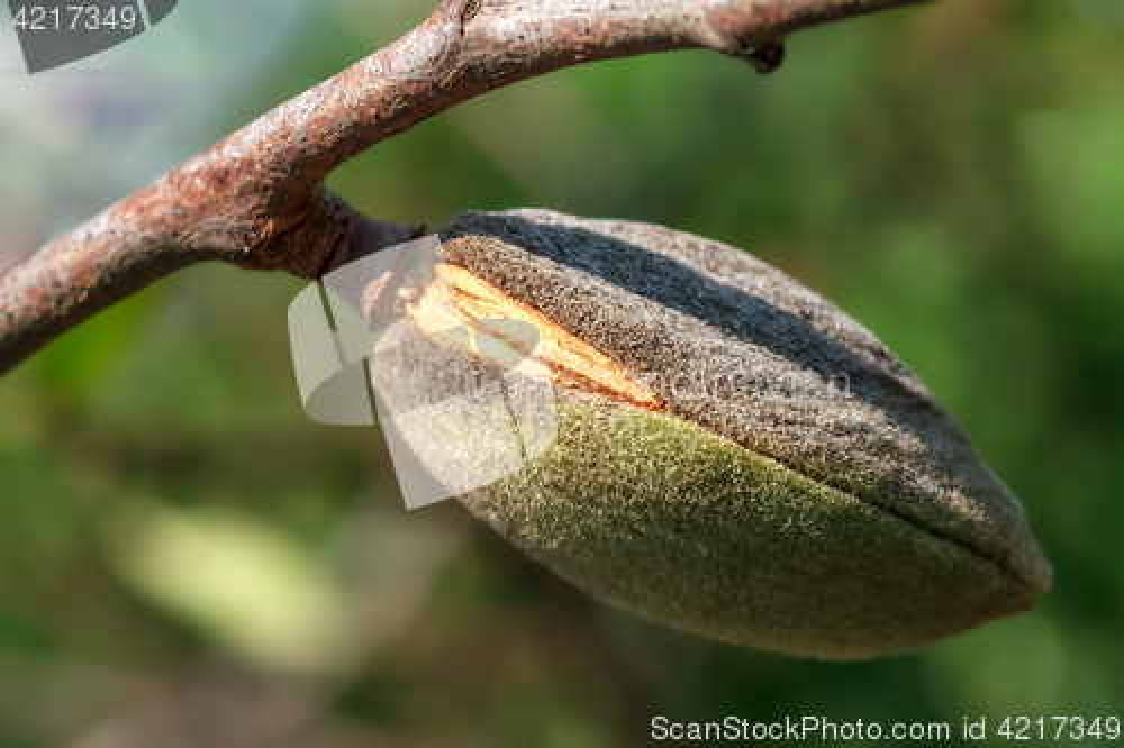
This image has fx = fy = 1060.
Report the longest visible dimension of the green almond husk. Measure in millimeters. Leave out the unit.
40

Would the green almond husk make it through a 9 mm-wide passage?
No.

